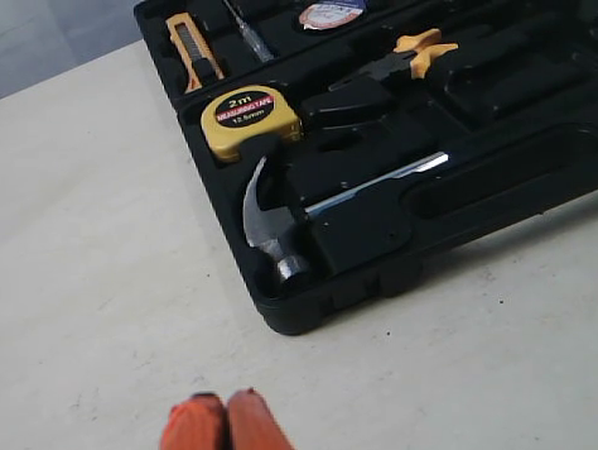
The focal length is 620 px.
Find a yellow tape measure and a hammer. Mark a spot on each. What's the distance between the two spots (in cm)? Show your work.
Yellow tape measure: pixel (246, 113), depth: about 40.1 cm
Hammer: pixel (268, 228), depth: about 32.4 cm
Offset in the image plane: about 8.0 cm
Depth offset = 40.1 - 32.4 = 7.7 cm
Straight-line distance = sqrt(offset in the image plane^2 + depth offset^2) = sqrt(8.0^2 + 7.7^2) = 11.1 cm
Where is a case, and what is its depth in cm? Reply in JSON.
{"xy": [520, 106], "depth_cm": 33.7}
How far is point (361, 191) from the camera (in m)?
0.32
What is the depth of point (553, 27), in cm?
38.3
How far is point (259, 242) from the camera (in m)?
0.32
